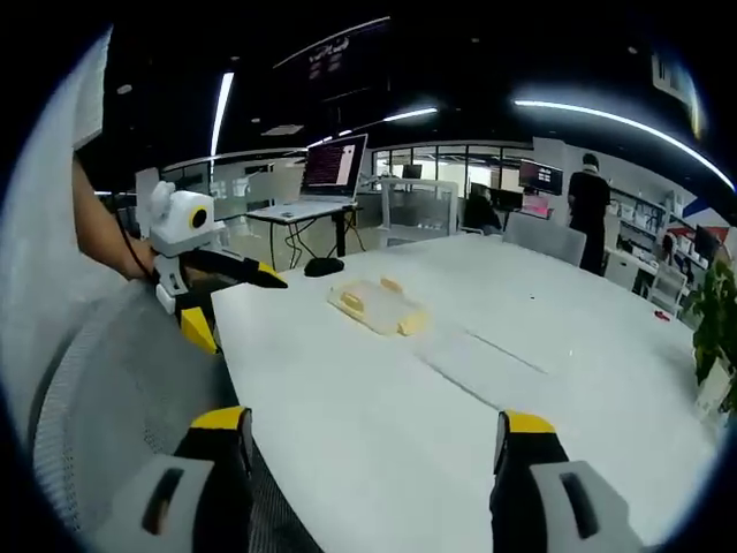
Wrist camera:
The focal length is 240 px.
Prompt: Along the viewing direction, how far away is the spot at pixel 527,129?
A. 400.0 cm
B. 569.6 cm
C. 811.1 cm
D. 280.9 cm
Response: D

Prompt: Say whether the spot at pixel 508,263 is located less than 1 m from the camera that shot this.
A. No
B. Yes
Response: B

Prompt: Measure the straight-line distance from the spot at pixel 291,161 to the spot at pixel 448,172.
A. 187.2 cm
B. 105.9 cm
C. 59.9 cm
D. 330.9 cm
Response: D

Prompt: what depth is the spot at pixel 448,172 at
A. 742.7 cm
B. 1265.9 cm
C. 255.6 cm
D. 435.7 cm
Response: D

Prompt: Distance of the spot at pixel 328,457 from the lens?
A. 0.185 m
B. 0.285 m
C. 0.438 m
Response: A

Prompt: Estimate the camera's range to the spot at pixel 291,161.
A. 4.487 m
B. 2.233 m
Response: A

